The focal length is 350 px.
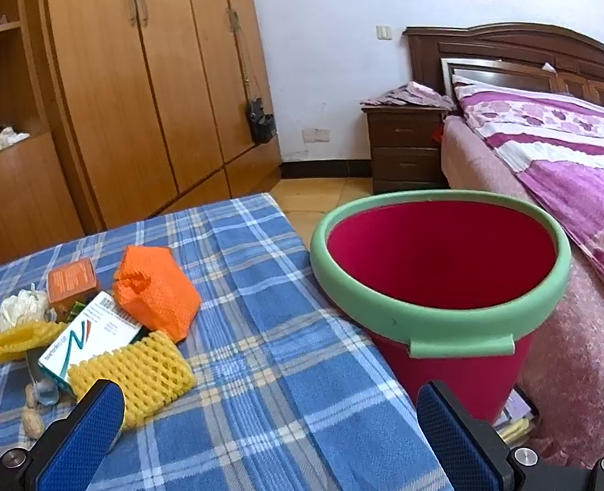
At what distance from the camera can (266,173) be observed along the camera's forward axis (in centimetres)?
215.3

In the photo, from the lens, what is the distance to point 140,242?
17.37 inches

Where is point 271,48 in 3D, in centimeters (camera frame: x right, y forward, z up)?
(-16.8, 200.5, 128.4)

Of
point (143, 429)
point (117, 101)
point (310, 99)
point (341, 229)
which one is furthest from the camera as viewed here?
point (310, 99)

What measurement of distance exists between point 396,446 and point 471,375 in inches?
4.20

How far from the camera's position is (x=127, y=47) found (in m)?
0.94

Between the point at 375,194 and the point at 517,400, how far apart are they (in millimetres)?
1644

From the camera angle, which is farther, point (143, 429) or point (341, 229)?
point (341, 229)

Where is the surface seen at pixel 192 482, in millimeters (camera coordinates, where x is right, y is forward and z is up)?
(-58, 151, -127)

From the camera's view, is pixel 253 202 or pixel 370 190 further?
pixel 370 190

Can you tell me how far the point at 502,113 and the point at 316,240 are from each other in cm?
160.0

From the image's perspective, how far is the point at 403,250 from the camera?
42.7cm

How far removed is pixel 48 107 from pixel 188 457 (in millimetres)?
1018

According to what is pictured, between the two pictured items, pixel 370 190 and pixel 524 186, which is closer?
pixel 524 186

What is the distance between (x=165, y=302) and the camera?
0.25 meters

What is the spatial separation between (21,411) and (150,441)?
0.435 ft

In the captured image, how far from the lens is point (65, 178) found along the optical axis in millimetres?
846

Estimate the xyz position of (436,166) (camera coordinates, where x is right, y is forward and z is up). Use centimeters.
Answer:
(73.9, 179.0, 44.3)

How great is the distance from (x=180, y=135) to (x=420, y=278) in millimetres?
1151

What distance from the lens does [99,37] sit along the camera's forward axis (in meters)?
0.81

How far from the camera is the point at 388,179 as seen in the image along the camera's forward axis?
1904mm

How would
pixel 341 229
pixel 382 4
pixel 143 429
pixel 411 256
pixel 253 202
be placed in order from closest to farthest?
pixel 143 429
pixel 341 229
pixel 411 256
pixel 253 202
pixel 382 4

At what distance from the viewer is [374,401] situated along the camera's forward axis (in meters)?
0.19
